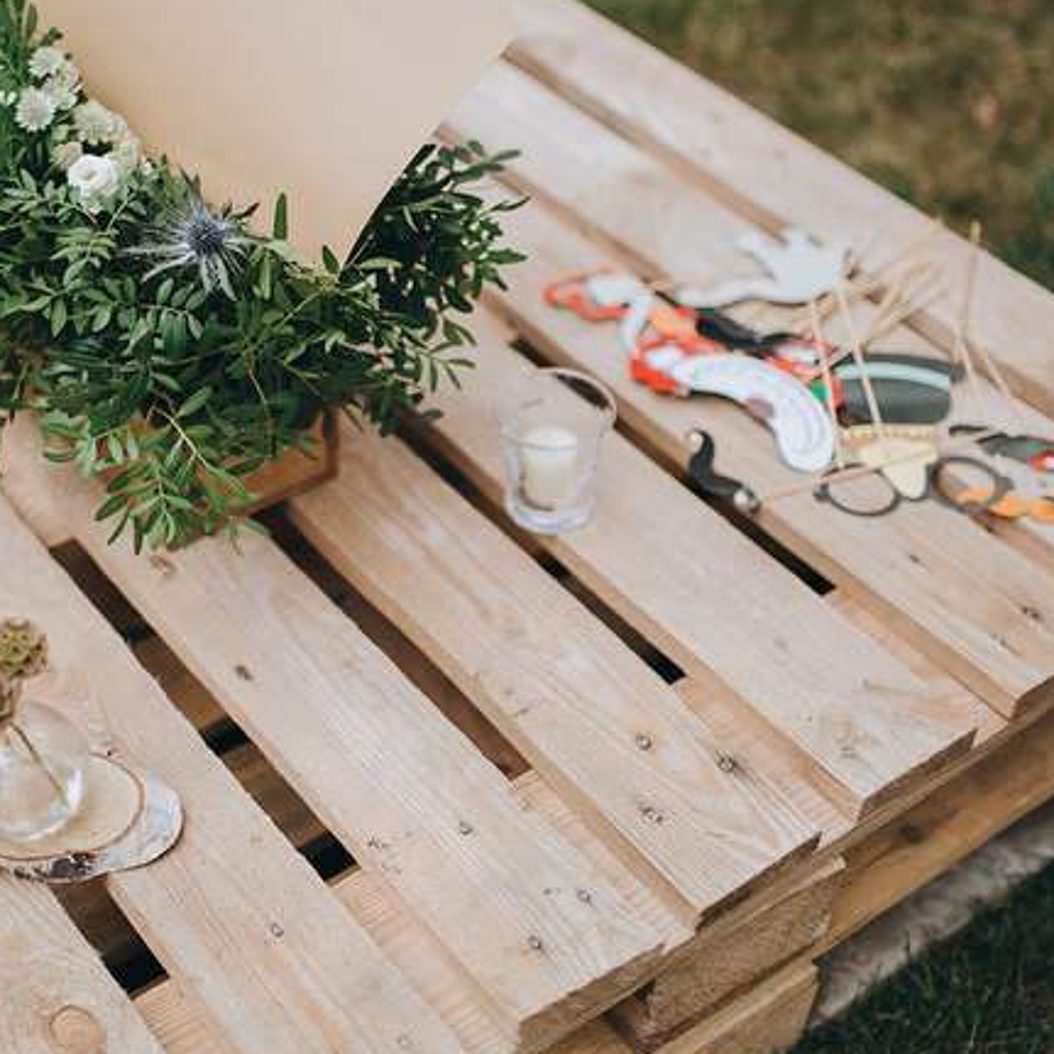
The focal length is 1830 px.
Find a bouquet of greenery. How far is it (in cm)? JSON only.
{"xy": [121, 265], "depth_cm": 91.4}
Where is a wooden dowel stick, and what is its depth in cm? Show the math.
Location: (964, 324)
Opposite edges: (969, 226), (986, 424)
Size in the image = √((986 - 969)² + (424 - 226)²) = 199 px
Real size ≈ 12.0 cm
Depth = focal length · real size / size in the image = 1830 · 12.0 / 199 = 110.4 cm
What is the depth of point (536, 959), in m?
0.85
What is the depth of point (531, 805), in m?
0.91
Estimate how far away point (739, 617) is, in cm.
96.8
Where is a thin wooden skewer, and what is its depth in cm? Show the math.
Location: (862, 470)
Opposite edges: (754, 500), (976, 438)
Size in the image = √((976 - 754)² + (500 - 438)²) = 230 px
Real size ≈ 13.0 cm
Depth = focal length · real size / size in the image = 1830 · 13.0 / 230 = 103.4 cm
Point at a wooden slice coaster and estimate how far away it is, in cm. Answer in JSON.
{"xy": [81, 842], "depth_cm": 87.4}
